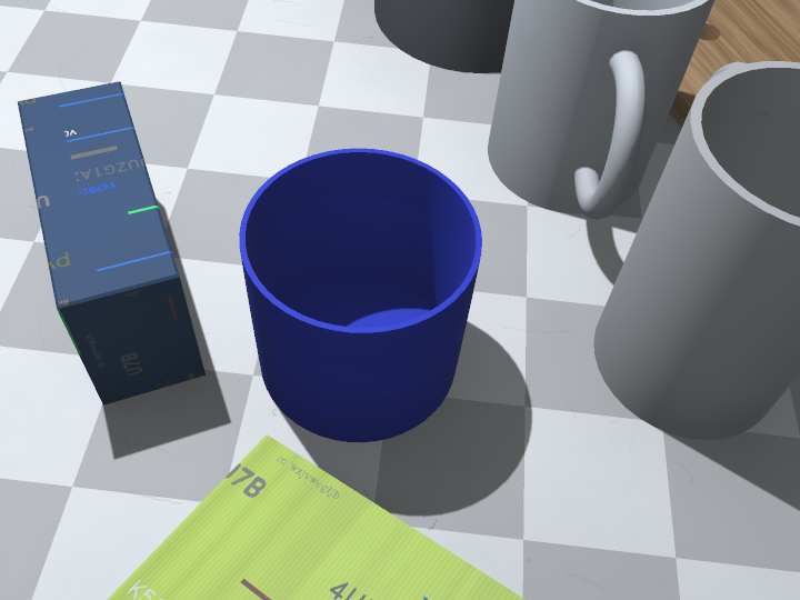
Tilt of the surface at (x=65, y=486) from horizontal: 0 deg
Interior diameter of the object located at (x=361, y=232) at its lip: 71 millimetres
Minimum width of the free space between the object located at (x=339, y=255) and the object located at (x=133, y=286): 19 millimetres
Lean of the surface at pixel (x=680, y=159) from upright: 0 deg
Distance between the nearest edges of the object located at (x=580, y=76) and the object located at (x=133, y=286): 145 millimetres
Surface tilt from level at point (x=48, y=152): 0 deg
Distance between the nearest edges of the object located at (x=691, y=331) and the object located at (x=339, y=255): 52 millimetres
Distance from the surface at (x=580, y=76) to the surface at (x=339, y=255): 111 millimetres
